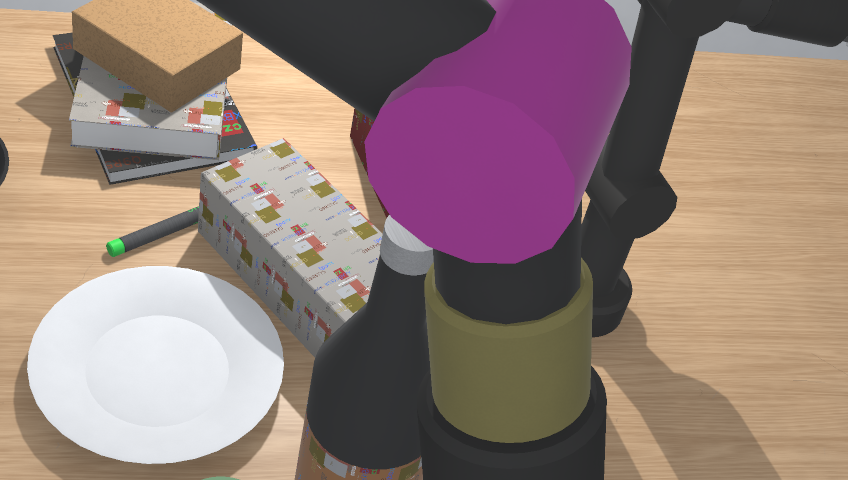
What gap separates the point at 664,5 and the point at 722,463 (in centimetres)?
35.7

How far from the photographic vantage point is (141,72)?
1.022 meters

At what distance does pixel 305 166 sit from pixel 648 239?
1.012 feet

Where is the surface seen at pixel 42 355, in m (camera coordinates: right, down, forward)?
(-0.265, 0.080, 0.874)

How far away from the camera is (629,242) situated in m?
0.937

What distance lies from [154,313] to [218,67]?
233 mm

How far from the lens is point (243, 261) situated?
0.958 metres

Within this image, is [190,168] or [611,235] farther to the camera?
[190,168]

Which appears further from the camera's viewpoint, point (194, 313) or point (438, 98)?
point (194, 313)

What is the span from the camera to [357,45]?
38.7cm

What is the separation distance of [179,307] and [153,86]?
0.200 m

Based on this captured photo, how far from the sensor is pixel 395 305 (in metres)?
0.630

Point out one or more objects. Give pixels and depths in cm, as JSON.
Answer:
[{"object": "box", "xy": [158, 46], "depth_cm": 102.1}]

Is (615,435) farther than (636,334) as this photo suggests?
No

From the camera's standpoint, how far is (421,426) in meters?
0.491

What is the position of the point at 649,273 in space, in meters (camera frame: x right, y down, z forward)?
(0.189, 0.028, 1.052)

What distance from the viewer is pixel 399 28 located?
15.17 inches

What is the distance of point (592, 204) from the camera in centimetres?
92.5
